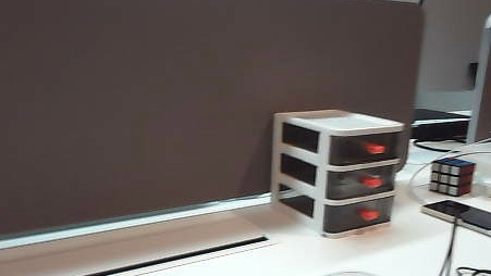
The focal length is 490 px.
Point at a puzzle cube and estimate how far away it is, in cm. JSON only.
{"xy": [452, 175], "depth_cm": 90.1}
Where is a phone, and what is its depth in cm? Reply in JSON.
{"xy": [480, 220], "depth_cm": 76.1}
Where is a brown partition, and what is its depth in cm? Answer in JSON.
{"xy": [155, 96], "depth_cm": 67.0}
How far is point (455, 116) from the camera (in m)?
1.74
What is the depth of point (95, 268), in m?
0.58
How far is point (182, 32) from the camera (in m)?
0.67
